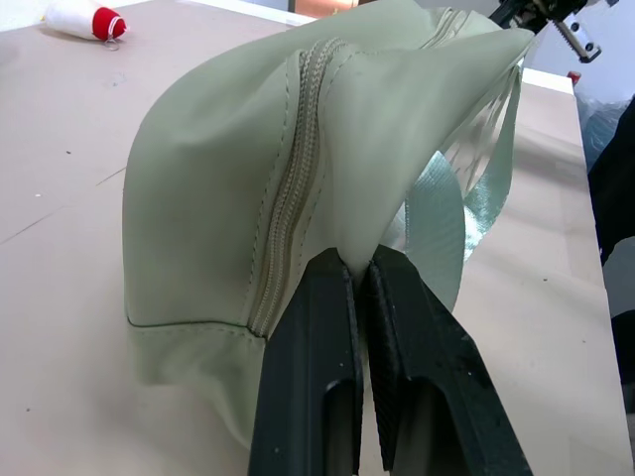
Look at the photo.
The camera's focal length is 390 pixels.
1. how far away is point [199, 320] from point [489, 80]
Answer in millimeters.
Somewhere around 112 mm.
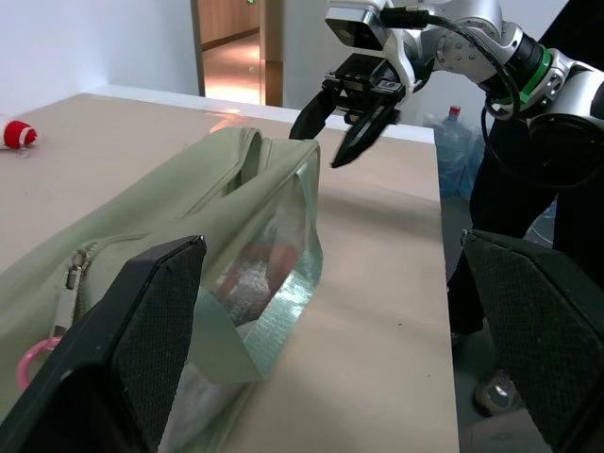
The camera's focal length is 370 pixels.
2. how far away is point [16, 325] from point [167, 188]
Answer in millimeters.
Somewhere around 103 mm.
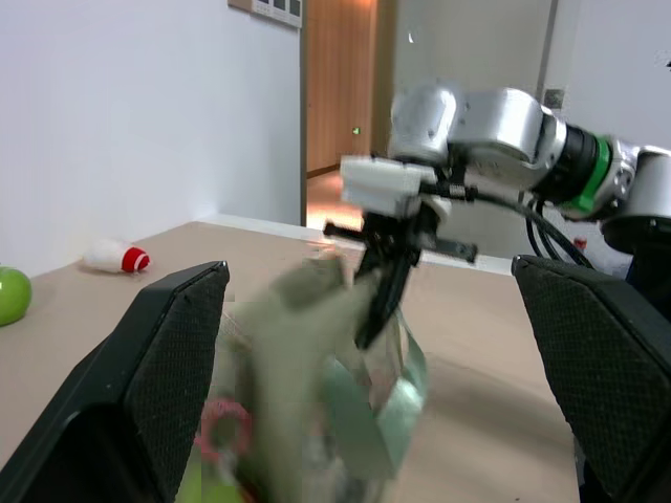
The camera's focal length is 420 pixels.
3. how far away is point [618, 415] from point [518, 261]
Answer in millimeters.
Somewhere around 47 mm.
